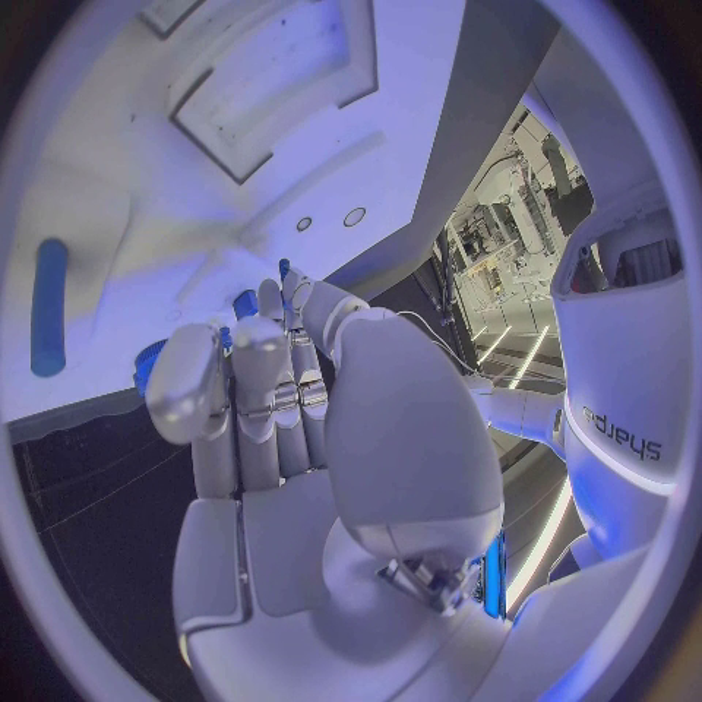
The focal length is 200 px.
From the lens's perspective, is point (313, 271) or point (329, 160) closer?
point (329, 160)

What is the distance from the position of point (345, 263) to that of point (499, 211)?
11.130ft

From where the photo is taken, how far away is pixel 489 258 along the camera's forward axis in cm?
214.5

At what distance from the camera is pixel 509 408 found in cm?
35.5

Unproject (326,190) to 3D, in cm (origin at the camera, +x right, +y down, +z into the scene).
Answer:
(-1.2, -8.9, 12.0)

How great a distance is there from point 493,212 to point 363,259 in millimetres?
3276

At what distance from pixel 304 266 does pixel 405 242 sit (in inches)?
8.41

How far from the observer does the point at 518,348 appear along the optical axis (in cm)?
293.6

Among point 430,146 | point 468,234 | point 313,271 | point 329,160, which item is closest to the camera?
point 329,160

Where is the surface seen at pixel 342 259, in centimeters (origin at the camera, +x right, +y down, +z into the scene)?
(-0.2, -9.4, 24.6)

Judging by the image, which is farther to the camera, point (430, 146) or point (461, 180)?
point (461, 180)

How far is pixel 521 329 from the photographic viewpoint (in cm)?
281.3

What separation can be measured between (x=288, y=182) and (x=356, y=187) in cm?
5.8

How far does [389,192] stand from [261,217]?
0.12 m

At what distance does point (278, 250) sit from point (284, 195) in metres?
0.05

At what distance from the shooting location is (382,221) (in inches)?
8.12

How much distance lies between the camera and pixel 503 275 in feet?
8.07

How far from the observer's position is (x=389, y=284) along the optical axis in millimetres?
605

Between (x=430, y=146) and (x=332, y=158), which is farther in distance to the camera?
(x=430, y=146)

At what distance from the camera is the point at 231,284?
5.98 inches

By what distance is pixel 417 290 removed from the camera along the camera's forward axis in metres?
0.66

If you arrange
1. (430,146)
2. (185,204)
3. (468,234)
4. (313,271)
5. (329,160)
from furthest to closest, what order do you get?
(468,234)
(313,271)
(430,146)
(329,160)
(185,204)

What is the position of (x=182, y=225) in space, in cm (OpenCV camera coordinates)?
(-9.0, -5.5, 7.9)
